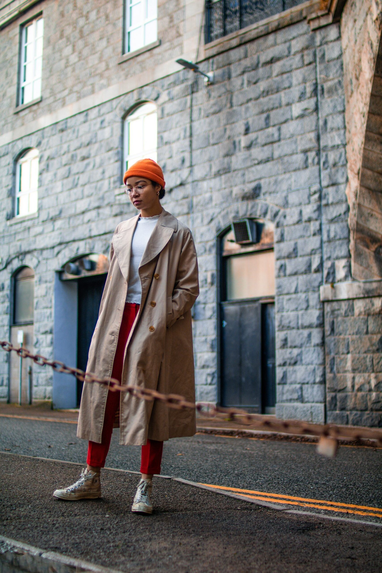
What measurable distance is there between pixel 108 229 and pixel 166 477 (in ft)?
29.6

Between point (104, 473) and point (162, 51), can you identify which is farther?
point (162, 51)

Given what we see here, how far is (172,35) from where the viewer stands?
12.1 metres

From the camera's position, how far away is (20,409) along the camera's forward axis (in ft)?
43.0

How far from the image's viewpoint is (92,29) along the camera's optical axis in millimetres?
13914

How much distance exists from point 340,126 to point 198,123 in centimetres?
313

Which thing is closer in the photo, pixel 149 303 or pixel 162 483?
pixel 149 303

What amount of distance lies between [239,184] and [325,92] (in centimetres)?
219

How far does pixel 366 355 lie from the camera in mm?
8859

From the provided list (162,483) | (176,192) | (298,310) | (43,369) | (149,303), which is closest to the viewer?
(149,303)

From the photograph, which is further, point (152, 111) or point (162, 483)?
point (152, 111)

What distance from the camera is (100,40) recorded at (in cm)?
1369

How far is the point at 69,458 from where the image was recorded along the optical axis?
5641 millimetres

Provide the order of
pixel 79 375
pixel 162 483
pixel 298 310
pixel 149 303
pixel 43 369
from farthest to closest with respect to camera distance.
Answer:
1. pixel 43 369
2. pixel 298 310
3. pixel 162 483
4. pixel 149 303
5. pixel 79 375

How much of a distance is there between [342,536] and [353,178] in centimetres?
680

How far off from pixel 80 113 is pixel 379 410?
9.88m

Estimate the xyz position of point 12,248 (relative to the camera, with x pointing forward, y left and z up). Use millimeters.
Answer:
(15383, 4828, 1025)

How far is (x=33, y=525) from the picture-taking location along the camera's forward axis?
3027 millimetres

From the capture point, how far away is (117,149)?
1295 cm

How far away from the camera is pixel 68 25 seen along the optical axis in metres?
14.6

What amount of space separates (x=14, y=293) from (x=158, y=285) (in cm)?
1264

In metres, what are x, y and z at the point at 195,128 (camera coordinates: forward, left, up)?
(11.47, -0.10, 3.20)

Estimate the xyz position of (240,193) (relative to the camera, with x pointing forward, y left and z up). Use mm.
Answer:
(10625, -918, 1735)
